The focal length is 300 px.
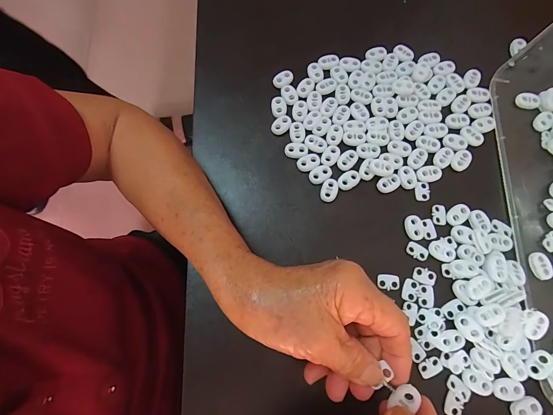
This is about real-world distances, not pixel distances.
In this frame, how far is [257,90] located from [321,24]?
127mm

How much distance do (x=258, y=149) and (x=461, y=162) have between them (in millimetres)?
194

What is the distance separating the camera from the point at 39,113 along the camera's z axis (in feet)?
0.68

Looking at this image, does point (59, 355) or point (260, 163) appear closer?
point (59, 355)

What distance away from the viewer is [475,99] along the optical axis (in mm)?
304

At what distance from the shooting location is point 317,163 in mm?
289

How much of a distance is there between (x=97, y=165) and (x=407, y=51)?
0.33 metres

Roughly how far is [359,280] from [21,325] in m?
0.21

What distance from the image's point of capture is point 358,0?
1.148 ft

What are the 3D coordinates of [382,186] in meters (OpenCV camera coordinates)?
(0.100, -0.019, 0.281)

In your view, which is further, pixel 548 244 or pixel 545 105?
pixel 545 105

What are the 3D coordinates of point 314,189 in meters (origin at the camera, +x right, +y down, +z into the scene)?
(0.036, -0.017, 0.284)

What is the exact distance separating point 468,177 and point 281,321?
23.0 cm

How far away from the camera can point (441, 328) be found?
246 millimetres

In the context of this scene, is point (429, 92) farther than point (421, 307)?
Yes

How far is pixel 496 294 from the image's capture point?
0.805ft

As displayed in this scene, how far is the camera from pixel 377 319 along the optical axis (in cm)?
17.5

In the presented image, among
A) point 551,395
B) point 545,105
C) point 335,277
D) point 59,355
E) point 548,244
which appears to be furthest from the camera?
point 545,105

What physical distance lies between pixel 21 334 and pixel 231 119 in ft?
0.78

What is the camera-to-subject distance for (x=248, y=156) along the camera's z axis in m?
0.29

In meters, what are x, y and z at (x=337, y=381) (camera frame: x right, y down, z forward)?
(0.041, 0.118, 0.203)

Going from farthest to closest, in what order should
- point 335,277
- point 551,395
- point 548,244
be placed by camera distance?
point 548,244
point 551,395
point 335,277

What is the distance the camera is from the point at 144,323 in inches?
12.47
